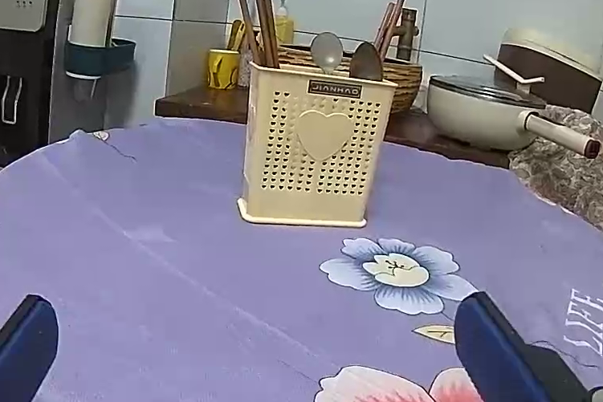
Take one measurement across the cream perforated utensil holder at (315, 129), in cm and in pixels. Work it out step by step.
Physical span: about 13.6 cm
Edge pixels: (246, 142), (378, 155)
Span in the image = sqrt((378 - 246)^2 + (155 - 142)^2) = 133 px
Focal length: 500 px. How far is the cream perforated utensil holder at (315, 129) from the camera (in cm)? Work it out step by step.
Distance from the camera = focal length * physical span / span in the image = 500 * 13.6 / 133 = 51.1 cm
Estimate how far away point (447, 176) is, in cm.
71.6
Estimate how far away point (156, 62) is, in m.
1.168
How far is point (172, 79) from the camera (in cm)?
119.7
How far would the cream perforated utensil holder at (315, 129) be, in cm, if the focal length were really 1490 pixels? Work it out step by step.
Distance from the camera = focal length * physical span / span in the image = 1490 * 13.6 / 133 = 152.4 cm
